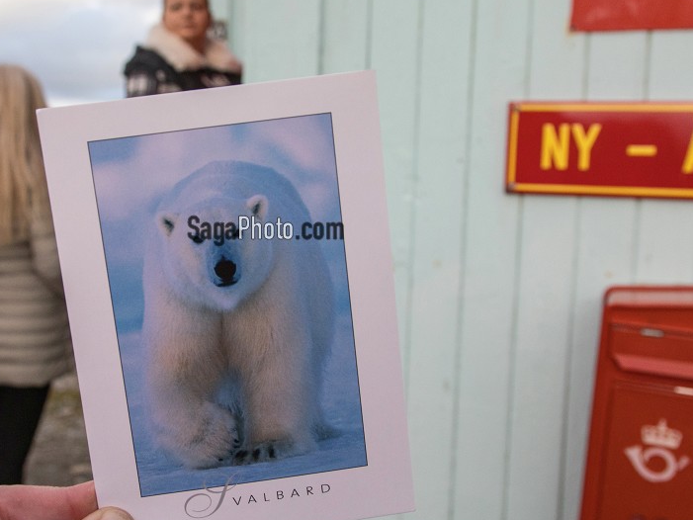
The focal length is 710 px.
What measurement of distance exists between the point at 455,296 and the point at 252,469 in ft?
4.02

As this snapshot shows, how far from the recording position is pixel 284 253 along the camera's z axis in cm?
96

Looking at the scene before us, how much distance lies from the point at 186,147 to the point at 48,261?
2.10m

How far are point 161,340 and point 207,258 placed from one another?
0.13 metres

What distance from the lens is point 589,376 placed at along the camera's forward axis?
2.06m

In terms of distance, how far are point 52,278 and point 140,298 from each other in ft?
6.77

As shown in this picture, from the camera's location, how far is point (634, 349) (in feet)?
5.90

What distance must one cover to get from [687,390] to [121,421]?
1.35 meters

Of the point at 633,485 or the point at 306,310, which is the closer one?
the point at 306,310

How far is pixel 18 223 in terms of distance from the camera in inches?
108

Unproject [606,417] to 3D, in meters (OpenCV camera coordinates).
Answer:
(0.62, 0.38, 1.82)

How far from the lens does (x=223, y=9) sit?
4934mm

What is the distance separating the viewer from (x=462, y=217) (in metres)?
2.08

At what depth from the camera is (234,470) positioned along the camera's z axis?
975mm

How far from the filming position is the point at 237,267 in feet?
3.18

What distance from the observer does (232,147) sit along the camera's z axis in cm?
91

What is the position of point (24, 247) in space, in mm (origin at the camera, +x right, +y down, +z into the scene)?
(-1332, -51, 2795)

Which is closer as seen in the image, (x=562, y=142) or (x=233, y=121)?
(x=233, y=121)

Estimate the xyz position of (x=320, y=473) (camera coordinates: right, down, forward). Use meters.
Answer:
(-0.04, 0.29, 1.00)

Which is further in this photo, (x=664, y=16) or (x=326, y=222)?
(x=664, y=16)

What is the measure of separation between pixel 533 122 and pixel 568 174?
0.17m
